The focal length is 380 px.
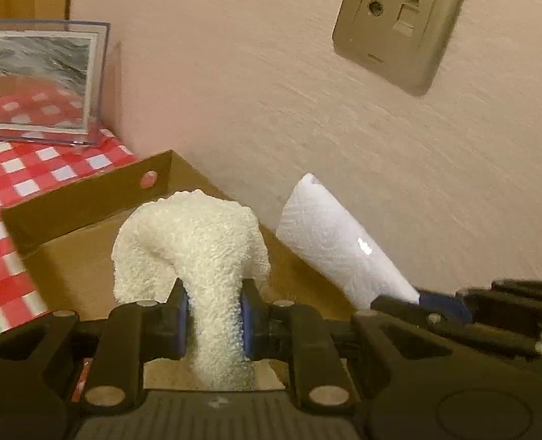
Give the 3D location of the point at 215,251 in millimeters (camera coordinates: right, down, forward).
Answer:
(-20, 11, 136)

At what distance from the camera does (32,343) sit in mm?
72

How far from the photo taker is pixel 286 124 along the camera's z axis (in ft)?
1.083

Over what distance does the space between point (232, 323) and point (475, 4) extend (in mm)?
232

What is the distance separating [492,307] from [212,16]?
1.121ft

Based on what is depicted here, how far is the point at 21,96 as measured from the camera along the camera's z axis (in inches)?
16.52

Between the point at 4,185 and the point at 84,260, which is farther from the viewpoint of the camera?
the point at 4,185

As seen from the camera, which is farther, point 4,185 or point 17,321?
point 4,185

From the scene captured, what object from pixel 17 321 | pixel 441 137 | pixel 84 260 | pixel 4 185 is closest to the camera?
pixel 441 137

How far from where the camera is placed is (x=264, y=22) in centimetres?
30.2

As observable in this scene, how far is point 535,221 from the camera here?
21.5cm

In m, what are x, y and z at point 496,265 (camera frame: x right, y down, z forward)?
(0.167, 0.035, 0.245)

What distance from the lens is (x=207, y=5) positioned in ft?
1.097

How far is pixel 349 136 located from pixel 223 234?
7.31 inches

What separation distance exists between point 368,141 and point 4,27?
0.477 metres

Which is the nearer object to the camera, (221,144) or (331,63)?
(331,63)

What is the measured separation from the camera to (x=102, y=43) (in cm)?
42.3

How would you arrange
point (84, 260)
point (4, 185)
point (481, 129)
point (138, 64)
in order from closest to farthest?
point (481, 129), point (84, 260), point (4, 185), point (138, 64)

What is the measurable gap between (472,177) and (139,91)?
1.347ft

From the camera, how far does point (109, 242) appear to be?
14.67 inches

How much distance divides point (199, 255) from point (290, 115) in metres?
0.220

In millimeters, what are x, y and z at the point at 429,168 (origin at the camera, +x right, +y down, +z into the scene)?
(115, -35, 259)

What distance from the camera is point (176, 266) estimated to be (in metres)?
0.137
